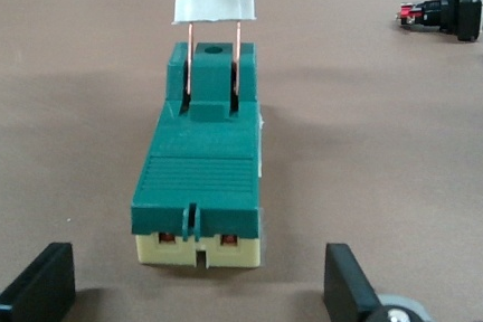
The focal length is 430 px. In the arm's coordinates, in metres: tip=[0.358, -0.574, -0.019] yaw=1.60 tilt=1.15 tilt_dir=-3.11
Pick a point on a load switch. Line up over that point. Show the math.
Load switch: at (197, 168)
Going straight down, the gripper lands at: (198, 269)
Offset right in the picture ≈ 0.000 m
Offset up in the picture ≈ 0.015 m
Picture right, in the arm's axes = (cos(yaw), sin(yaw)) = (cos(1.60), sin(1.60)) = (-0.029, 1.000)
Picture up, in the arm's axes = (-sin(yaw), cos(yaw)) = (-1.000, -0.029)
Move = offset right × picture right + offset up × picture up = 0.000 × (-0.029, 1.000) + 0.015 × (-1.000, -0.029) = (-0.015, 0.000) m
New position = tip + move = (0.358, -0.574) + (-0.015, 0.000) = (0.343, -0.574) m
Length of the move = √((-0.015)² + 0.000²) = 0.015 m
Lined up to begin with (within 0.02 m)? 0.015 < 0.02, so yes
